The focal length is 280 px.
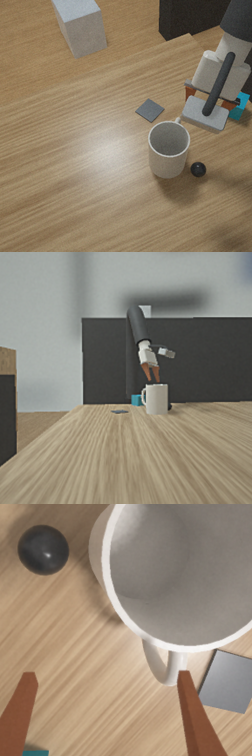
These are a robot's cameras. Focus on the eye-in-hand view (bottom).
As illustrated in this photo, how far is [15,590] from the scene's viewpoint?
207mm

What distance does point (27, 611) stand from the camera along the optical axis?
0.213 meters

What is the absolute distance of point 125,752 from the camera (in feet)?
0.883

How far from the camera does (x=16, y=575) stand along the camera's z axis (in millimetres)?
204

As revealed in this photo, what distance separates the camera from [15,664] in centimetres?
22.4

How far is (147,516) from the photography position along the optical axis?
20.4cm

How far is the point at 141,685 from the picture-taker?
0.251m

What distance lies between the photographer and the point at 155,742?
272 mm
